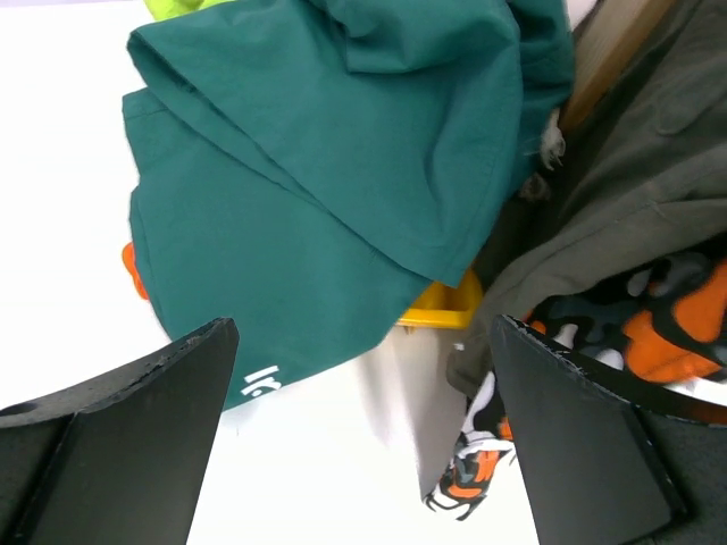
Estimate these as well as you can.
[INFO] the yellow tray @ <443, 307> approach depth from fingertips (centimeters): 12
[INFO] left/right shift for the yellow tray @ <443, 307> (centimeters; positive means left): -7
